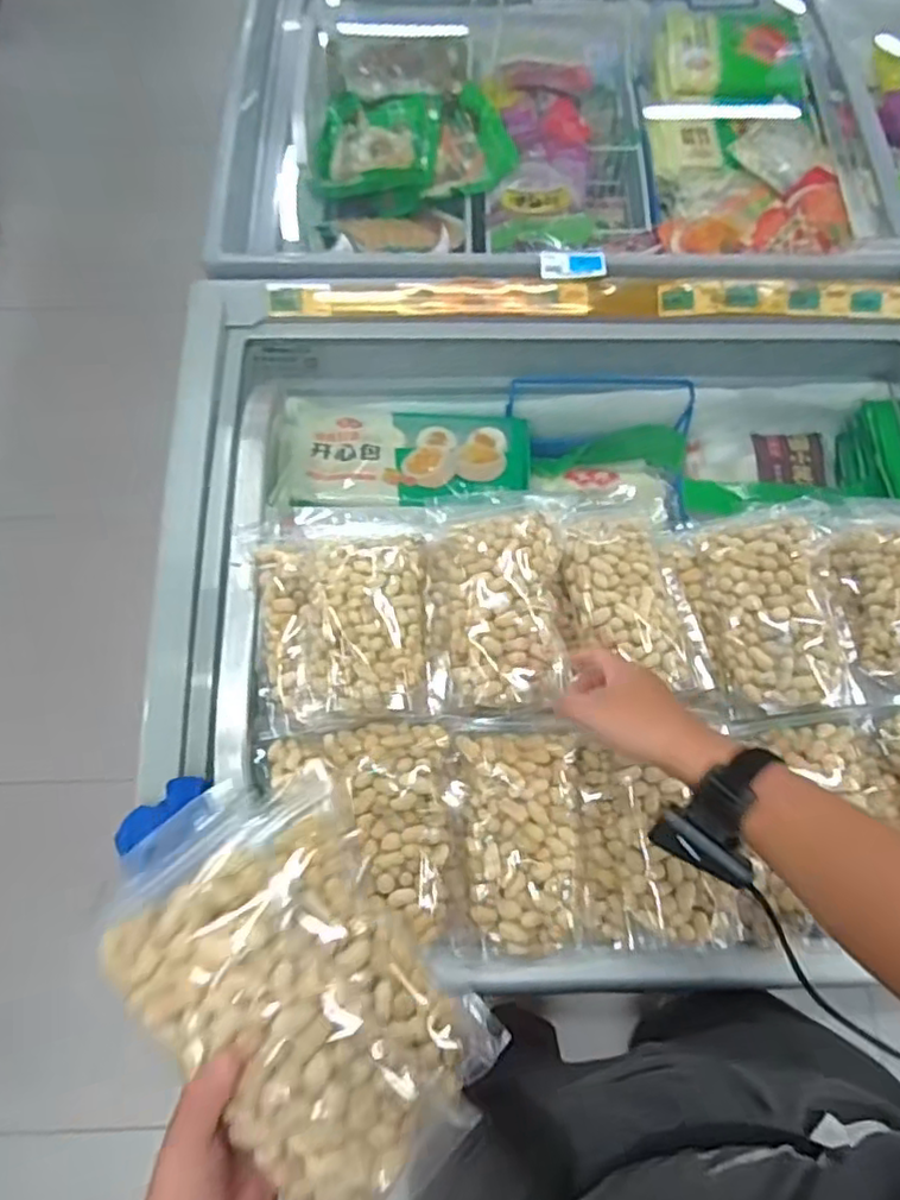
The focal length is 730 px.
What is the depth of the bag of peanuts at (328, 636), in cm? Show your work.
Endpoints: (327, 520), (327, 727)
Actual span ≈ 20.5 cm
Span in the image = 727 - 520 = 207 px
Depth = focal length × actual span / span in the image = 730 × 20.5 / 207 = 72.3 cm
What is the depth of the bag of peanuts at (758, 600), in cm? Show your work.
Endpoints: (743, 514), (781, 714)
Actual span ≈ 20.6 cm
Span in the image = √((781 - 743)² + (714 - 514)²) = 204 px
Depth = focal length × actual span / span in the image = 730 × 20.6 / 204 = 73.7 cm
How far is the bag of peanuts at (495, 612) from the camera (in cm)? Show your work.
Endpoints: (494, 510), (493, 715)
Actual span ≈ 20.0 cm
Span in the image = √((494 - 493)² + (715 - 510)²) = 205 px
Depth = focal length × actual span / span in the image = 730 × 20.0 / 205 = 71.2 cm
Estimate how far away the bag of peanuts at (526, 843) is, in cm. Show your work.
Endpoints: (515, 733), (528, 954)
Actual span ≈ 20.4 cm
Span in the image = √((528 - 515)² + (954 - 733)²) = 221 px
Depth = focal length × actual span / span in the image = 730 × 20.4 / 221 = 67.4 cm
